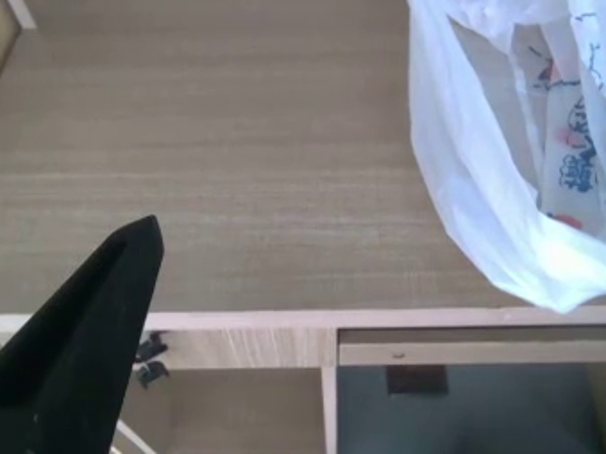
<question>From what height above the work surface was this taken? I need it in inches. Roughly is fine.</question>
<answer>Approximately 15 inches</answer>
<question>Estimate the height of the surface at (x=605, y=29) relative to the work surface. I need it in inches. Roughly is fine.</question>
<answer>Approximately 3 inches</answer>
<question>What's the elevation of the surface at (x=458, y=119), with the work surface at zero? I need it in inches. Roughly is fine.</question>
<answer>Approximately 4 inches</answer>
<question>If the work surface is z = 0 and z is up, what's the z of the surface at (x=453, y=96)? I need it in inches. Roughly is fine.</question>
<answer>Approximately 4 inches</answer>
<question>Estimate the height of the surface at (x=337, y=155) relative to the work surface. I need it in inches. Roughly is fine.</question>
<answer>Approximately 0 inches</answer>
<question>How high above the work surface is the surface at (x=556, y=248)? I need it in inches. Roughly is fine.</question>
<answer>Approximately 3 inches</answer>
